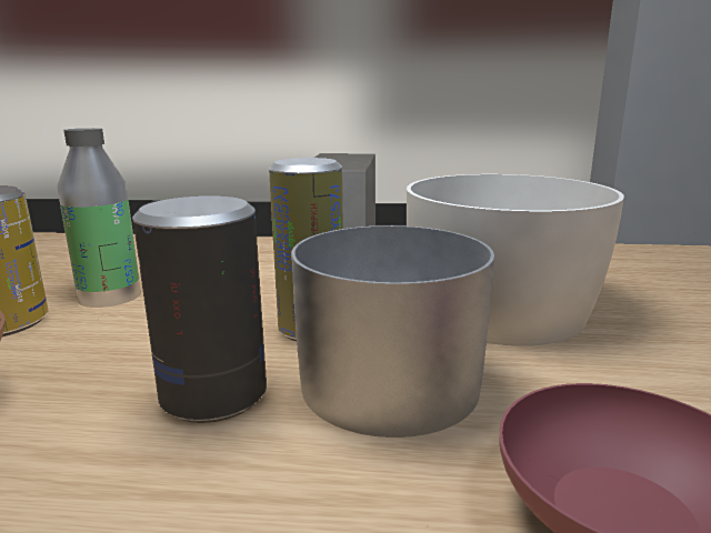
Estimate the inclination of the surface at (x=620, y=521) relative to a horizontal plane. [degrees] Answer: 0
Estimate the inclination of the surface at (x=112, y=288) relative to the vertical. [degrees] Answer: 1
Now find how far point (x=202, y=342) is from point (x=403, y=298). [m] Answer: 0.113
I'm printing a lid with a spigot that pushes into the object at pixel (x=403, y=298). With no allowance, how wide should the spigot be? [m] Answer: 0.116
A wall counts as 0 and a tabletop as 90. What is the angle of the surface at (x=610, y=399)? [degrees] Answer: 16
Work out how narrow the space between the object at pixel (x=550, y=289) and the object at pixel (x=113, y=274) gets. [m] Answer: 0.248
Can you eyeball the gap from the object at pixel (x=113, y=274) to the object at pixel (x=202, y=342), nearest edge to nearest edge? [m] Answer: 0.165
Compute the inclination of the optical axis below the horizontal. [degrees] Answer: 18
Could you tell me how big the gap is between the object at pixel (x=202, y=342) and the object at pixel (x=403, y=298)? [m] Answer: 0.019
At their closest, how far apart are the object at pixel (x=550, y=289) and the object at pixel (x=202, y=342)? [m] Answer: 0.138
